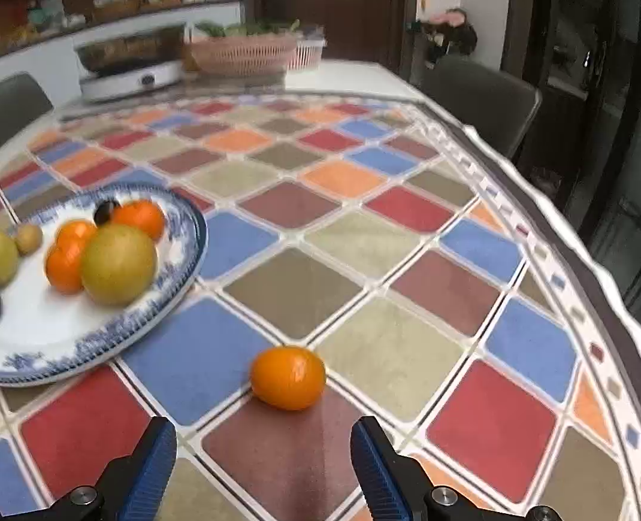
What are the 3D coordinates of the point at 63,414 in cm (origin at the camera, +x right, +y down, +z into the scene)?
(-13.4, 7.7, 14.6)

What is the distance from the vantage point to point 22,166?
16.21 inches

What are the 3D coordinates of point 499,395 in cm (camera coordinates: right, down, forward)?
(10.6, 7.1, 18.4)

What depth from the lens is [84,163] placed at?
0.39 metres

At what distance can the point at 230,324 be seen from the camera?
206mm

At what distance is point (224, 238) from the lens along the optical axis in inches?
10.68

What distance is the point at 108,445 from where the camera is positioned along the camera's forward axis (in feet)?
0.46

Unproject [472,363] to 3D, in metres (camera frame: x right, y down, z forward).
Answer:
(0.092, 0.057, 0.200)

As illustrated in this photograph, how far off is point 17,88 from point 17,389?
99.5 cm

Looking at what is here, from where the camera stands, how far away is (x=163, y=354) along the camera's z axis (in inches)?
7.29

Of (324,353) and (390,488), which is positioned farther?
(324,353)

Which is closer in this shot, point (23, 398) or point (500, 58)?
point (23, 398)

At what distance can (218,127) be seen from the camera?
472 millimetres

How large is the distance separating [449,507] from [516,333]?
0.19m

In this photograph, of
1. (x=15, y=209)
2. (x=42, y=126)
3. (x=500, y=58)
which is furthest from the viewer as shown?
(x=500, y=58)

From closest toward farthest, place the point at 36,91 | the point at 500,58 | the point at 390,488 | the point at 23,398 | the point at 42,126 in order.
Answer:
the point at 390,488
the point at 23,398
the point at 42,126
the point at 36,91
the point at 500,58

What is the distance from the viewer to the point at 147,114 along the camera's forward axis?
0.54 metres

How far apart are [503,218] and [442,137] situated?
21.7 centimetres

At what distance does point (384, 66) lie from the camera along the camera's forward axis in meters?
2.17

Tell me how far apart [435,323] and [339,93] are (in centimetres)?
56.9

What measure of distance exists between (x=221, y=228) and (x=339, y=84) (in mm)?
590

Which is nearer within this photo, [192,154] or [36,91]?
[192,154]

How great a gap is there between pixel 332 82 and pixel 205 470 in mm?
777
